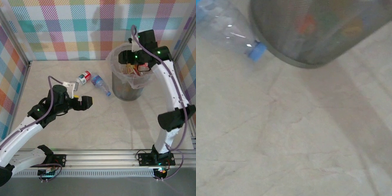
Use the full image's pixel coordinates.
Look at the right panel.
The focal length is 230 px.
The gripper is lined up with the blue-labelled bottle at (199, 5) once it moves one hundred thirty-seven millimetres to the left and twenty-eight millimetres up.
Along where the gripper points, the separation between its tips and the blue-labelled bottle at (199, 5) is two hundred seventy-one millimetres.
